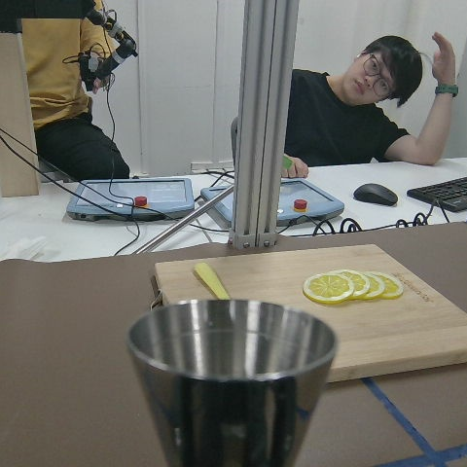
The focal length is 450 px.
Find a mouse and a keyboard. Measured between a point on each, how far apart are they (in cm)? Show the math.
Mouse: at (375, 194), depth ≈ 115.1 cm
Keyboard: at (456, 195), depth ≈ 116.5 cm
Difference in the image plane ≈ 21.8 cm
Depth difference = 116.5 - 115.1 = 1.4 cm
Distance = √(difference in the image plane² + depth difference²) = √(21.8² + 1.4²) = 21.8 cm
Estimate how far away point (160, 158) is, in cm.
257.8
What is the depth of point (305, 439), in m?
0.37
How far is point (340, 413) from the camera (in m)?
0.39
